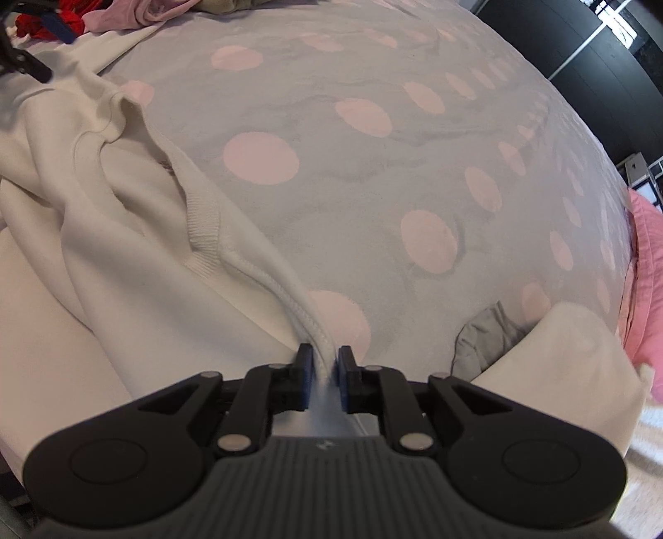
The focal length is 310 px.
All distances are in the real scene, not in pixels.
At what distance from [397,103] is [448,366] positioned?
339 mm

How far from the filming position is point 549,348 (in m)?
0.239

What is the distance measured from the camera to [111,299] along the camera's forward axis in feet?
0.465

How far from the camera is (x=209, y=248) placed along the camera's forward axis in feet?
0.554

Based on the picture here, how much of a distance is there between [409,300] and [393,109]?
0.851ft

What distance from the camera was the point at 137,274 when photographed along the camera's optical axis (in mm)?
141

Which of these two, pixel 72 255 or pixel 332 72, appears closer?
pixel 72 255

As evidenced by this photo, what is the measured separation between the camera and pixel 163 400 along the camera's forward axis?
74 millimetres

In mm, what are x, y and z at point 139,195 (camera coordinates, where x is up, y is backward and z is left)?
(56, -169, 123)

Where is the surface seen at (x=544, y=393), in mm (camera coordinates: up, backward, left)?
(-100, -216, -193)

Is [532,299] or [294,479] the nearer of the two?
[294,479]

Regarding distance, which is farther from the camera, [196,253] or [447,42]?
[447,42]

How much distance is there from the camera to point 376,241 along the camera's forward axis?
0.283 m

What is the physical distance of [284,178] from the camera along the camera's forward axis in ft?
0.896

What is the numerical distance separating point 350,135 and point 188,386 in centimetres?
31.1

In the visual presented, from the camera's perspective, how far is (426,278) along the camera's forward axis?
0.290 meters

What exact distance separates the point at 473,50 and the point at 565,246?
0.567m

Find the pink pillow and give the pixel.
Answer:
(647, 282)
